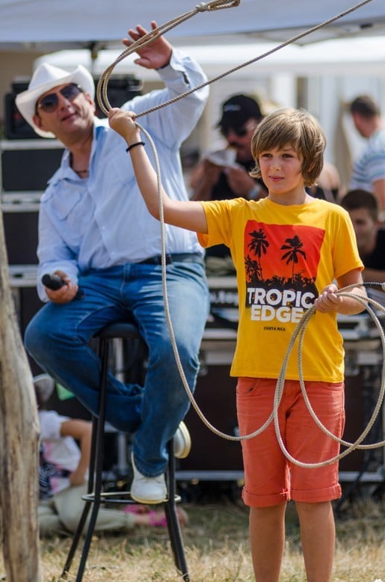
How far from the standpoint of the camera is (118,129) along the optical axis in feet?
19.9

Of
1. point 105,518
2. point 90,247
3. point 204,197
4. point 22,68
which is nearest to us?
point 90,247

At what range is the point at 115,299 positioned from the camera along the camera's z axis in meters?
7.74

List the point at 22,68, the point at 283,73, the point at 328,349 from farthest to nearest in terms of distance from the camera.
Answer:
the point at 22,68 > the point at 283,73 > the point at 328,349

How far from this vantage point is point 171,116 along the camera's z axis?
7703 millimetres

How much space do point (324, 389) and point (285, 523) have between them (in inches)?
146

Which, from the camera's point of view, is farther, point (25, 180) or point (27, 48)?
point (27, 48)

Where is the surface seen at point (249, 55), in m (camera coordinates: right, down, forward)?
(0.56, -2.30, 20.24)

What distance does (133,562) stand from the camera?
8.32 m

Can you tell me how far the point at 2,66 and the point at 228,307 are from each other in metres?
15.8

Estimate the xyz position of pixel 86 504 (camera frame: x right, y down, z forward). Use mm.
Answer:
(-399, 803, 7771)

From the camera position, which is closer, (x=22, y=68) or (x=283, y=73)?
(x=283, y=73)

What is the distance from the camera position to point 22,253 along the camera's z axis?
10669mm

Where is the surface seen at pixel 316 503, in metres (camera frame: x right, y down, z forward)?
(0.36, 0.62, 5.98)

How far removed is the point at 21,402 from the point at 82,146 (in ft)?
10.3

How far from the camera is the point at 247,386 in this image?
6.09 m

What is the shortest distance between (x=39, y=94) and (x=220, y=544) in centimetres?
214

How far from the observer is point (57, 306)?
25.2 feet

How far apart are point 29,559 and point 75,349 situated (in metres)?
2.52

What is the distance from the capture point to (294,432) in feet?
19.7

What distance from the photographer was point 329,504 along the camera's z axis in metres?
6.00

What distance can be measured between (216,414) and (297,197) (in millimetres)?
4244

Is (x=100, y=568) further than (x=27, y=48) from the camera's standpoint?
No
